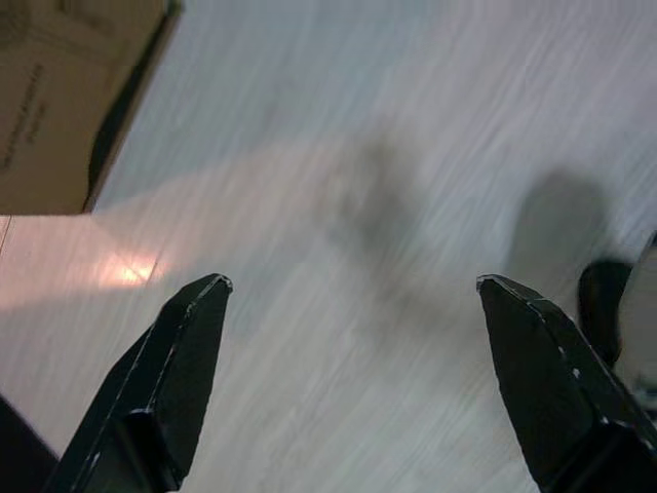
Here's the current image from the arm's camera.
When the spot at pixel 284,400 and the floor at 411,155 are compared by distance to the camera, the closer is the floor at 411,155.
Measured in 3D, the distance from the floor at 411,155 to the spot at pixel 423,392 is 32 centimeters.
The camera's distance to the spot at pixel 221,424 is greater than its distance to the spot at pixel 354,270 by 10 centimeters.
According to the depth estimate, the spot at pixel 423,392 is 56 centimeters from the camera.
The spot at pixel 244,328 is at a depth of 65 centimeters.
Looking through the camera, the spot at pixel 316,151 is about 60 centimeters away.
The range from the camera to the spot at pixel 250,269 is 64 centimeters.
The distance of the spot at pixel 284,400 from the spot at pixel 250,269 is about 20 centimeters.
